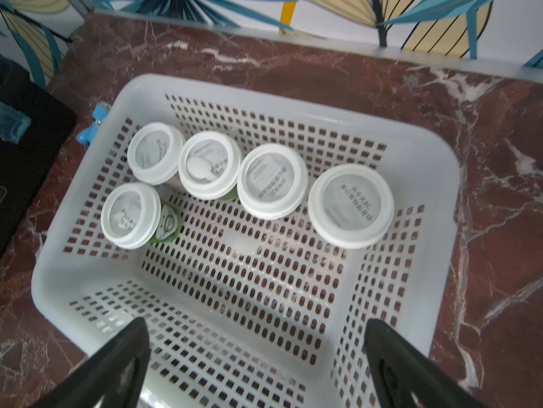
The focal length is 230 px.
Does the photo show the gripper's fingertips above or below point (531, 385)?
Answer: In the photo, the gripper's fingertips are above point (531, 385).
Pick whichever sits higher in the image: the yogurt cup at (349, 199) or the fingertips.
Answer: The yogurt cup at (349, 199) is higher in the image.
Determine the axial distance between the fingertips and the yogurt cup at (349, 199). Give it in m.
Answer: The yogurt cup at (349, 199) is 0.121 m ahead.
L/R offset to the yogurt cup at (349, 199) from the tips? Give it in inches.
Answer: Maybe 3.3 in to the right.
